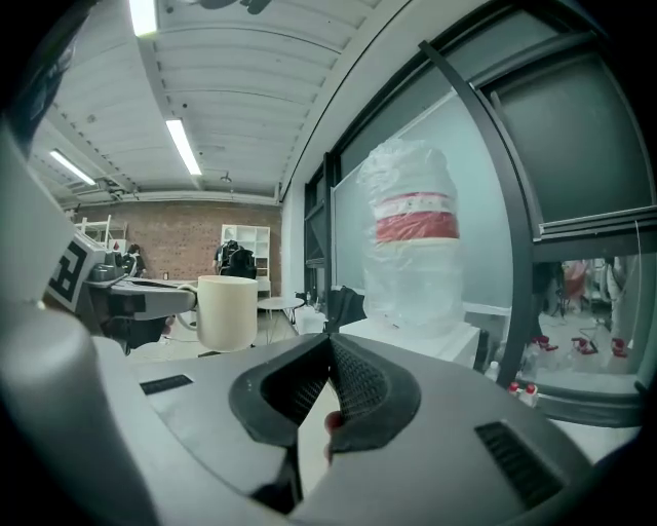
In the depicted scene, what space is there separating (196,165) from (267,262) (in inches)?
88.39

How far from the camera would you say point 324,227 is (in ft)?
6.270

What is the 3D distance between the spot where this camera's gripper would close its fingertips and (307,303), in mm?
2437

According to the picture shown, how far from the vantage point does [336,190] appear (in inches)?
72.46

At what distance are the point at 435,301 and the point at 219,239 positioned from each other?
380.9 cm

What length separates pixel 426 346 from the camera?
26.2 cm

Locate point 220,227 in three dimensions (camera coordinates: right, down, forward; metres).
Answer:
(-2.433, -0.663, 2.991)

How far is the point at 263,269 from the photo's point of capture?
320.5 centimetres

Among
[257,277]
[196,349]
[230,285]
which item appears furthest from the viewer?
[257,277]

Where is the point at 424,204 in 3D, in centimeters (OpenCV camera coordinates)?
(19.4, -10.8, 28.1)

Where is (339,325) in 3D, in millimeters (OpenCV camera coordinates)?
(81, 581, 1264)

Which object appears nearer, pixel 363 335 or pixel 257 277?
pixel 363 335

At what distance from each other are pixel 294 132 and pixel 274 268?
2.677 m

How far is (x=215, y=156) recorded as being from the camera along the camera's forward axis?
199.1cm

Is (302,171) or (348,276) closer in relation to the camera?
(348,276)

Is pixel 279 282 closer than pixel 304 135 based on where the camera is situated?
No

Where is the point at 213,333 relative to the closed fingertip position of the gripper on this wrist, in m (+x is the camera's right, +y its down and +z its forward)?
(-0.145, 0.046, 0.055)

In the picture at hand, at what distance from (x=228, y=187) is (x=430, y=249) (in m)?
4.074

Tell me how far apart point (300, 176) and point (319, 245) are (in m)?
1.306

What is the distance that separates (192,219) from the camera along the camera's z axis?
2.742 meters

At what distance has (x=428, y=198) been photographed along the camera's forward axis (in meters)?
0.277

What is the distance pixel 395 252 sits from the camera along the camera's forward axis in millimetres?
311

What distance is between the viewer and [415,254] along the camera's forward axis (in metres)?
0.286

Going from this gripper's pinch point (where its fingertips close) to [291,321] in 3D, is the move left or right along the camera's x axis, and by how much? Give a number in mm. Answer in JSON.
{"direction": "left", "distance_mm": 622}

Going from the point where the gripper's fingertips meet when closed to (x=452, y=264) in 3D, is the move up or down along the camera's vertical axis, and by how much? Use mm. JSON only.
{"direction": "up", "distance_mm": 38}

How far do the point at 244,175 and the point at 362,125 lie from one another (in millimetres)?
2474

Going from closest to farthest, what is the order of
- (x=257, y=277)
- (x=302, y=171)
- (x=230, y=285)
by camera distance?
(x=230, y=285) → (x=302, y=171) → (x=257, y=277)
